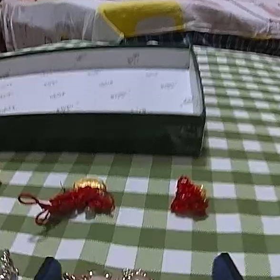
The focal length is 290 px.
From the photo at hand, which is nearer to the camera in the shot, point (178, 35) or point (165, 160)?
point (165, 160)

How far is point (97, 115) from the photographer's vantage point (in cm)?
20.6

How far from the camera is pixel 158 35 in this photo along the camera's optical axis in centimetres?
69.5

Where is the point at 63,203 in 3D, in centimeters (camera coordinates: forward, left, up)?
(16.7, 4.5, -3.7)

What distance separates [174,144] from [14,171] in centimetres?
12.3

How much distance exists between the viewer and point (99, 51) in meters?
0.393

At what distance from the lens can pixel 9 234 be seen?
15.8 centimetres

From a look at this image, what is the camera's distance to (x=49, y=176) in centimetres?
20.5

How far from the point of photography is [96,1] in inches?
28.15

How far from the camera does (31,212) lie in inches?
6.85

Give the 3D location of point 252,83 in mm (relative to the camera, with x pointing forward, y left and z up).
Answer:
(359, -144, 78)

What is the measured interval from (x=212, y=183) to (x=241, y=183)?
2.1cm

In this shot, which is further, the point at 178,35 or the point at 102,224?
the point at 178,35

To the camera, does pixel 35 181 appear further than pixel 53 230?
Yes

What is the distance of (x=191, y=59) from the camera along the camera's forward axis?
13.91 inches

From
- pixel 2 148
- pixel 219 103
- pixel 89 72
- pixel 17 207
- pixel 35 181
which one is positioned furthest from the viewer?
pixel 89 72

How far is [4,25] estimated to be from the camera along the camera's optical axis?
188.7cm

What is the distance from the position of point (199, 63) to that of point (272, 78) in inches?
4.30

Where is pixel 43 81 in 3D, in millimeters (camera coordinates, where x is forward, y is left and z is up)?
(379, 129, 82)

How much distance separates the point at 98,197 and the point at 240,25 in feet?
2.683

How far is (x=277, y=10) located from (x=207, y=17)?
0.522 meters

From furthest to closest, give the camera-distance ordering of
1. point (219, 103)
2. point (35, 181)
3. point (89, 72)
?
point (89, 72)
point (219, 103)
point (35, 181)

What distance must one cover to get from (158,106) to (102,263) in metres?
0.184
